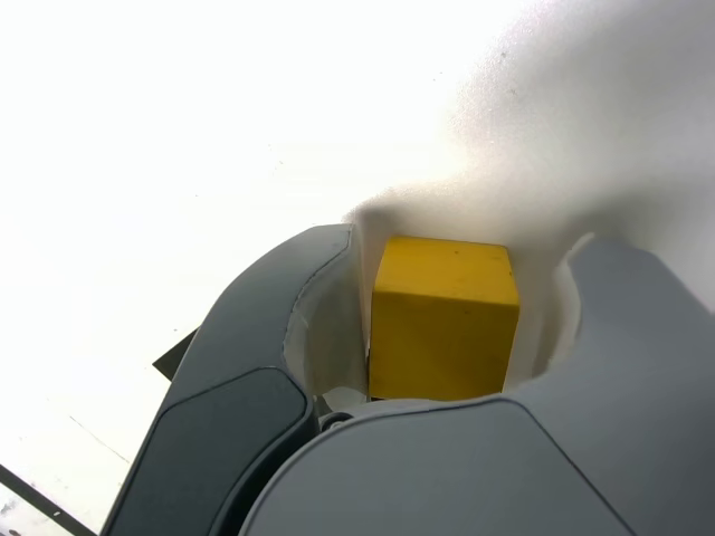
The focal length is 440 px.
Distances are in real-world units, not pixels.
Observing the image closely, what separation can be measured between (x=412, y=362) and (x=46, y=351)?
0.203 meters

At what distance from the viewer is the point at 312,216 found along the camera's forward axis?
0.524 feet

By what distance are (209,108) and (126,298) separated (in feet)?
0.323

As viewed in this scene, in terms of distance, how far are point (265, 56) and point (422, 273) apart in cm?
8.5

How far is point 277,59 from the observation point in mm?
138

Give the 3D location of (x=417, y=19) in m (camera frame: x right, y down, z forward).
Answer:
(0.018, -0.072, 0.125)

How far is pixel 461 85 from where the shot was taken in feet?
0.429

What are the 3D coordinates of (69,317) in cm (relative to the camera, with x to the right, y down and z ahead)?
(-13.8, 2.4, 20.9)

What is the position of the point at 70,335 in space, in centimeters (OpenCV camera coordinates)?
(-14.1, 3.3, 21.5)

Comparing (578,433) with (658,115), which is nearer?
(578,433)

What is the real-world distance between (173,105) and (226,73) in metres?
0.024

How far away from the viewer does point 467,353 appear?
11.9 cm

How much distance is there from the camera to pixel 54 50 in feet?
0.493

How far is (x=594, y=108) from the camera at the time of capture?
0.416 feet

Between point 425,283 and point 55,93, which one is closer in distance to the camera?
point 425,283

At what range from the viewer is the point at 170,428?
0.067 meters

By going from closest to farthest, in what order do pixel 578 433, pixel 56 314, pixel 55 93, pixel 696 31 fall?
pixel 578 433 → pixel 696 31 → pixel 55 93 → pixel 56 314

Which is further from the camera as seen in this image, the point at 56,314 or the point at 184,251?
the point at 56,314

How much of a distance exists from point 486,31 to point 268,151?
0.078m

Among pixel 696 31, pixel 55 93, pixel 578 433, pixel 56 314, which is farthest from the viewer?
pixel 56 314

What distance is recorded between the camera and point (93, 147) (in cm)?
16.5

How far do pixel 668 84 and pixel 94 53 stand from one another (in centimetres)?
18.0

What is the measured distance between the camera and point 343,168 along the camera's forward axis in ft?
0.490
